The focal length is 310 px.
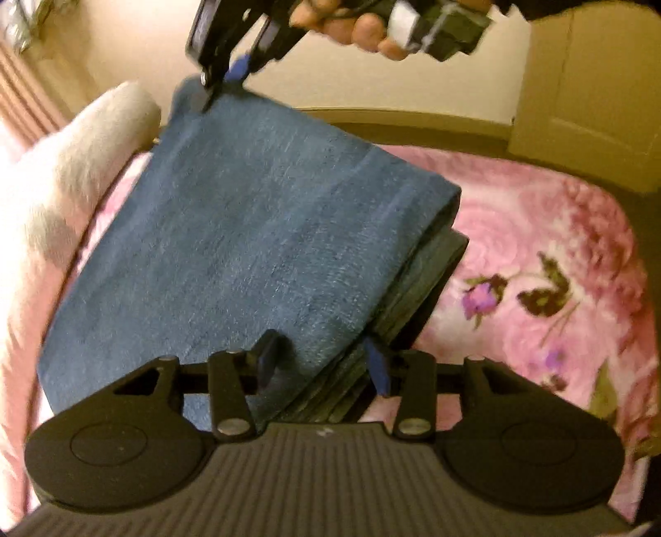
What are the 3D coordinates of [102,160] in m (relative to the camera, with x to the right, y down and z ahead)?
(-0.379, -0.186, 0.386)

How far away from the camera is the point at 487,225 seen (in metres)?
0.30

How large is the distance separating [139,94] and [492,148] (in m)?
1.26

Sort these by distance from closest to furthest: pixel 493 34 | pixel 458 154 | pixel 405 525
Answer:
pixel 405 525
pixel 458 154
pixel 493 34

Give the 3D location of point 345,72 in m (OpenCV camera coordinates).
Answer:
(0.065, -0.768, 1.002)

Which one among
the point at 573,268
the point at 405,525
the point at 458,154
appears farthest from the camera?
the point at 458,154

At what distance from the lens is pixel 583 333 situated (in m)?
0.20

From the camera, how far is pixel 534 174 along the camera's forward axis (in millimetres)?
305

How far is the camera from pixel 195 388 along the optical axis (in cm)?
8.9

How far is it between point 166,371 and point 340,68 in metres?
1.22

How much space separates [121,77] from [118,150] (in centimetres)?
107.6

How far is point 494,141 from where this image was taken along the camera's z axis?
110.2cm

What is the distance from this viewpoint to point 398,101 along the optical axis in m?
1.09

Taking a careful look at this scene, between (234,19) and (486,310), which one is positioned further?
(486,310)

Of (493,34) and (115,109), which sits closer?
(115,109)

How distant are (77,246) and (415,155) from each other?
0.53 meters

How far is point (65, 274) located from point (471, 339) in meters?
0.54

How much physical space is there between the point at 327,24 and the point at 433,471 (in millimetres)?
244

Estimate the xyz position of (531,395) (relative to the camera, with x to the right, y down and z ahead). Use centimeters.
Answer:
(5.4, 3.3, 6.4)

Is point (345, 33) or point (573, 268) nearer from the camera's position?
point (345, 33)

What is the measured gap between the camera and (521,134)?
91.3cm

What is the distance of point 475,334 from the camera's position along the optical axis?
23.9 centimetres

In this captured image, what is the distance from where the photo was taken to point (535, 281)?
242 mm
